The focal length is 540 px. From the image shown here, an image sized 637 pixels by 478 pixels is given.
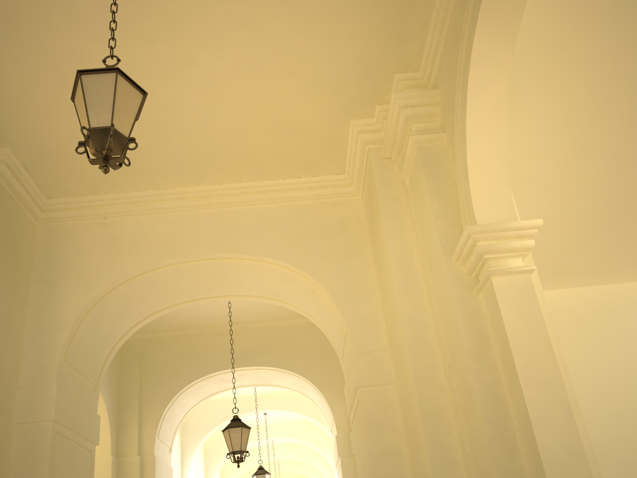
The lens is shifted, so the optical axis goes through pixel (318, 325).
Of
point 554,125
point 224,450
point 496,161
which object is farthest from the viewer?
point 224,450

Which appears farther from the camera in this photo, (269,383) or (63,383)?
(269,383)

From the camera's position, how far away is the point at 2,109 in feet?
19.5

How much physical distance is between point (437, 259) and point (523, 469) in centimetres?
216

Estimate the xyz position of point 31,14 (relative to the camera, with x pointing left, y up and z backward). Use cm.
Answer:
(264, 287, -501)

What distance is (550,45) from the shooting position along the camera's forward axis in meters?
6.12

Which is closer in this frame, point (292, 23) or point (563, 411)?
point (563, 411)

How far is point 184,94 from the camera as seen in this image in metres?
6.03

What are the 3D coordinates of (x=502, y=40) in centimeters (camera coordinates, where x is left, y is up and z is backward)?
(-154, 239, -456)

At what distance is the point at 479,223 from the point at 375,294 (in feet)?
7.71

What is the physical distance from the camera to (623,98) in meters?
7.00

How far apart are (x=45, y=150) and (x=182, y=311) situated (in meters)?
4.71

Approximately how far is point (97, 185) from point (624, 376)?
1063 centimetres

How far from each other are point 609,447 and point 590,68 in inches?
292

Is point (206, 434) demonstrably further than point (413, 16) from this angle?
Yes

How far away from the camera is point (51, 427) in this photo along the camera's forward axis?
6315 mm

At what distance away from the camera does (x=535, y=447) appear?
4216 millimetres

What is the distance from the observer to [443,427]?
535cm

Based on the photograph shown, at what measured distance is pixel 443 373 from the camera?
5.53m

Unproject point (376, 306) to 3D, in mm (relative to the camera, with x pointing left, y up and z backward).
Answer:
(-739, 249, -6992)

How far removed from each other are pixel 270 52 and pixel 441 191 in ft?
7.51

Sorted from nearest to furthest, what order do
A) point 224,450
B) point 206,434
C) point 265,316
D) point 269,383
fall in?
point 265,316 → point 269,383 → point 206,434 → point 224,450

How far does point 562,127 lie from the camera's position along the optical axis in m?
7.39
